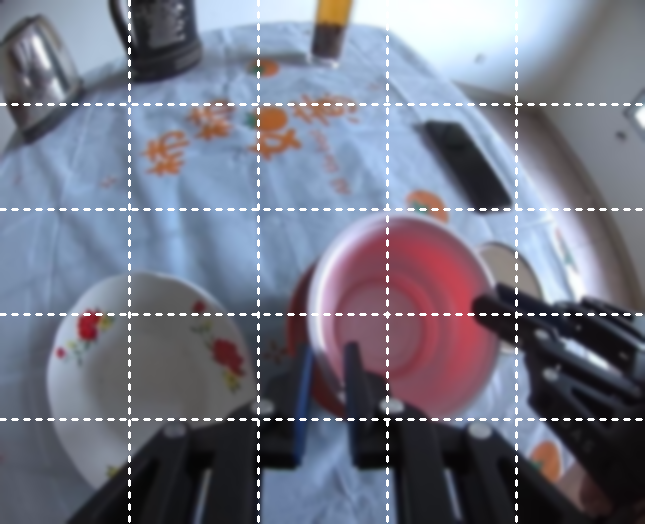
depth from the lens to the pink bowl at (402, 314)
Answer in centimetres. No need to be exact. 18
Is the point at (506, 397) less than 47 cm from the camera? Yes
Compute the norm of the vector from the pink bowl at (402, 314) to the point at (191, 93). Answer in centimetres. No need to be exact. 41
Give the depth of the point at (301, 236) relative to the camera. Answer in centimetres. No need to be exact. 26
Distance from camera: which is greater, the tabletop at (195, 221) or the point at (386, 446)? tabletop at (195, 221)
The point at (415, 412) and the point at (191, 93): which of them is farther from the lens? point at (191, 93)
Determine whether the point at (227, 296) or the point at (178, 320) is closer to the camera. point at (178, 320)
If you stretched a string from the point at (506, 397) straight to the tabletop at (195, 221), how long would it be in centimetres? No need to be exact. 35
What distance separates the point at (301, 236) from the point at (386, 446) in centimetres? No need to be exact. 21
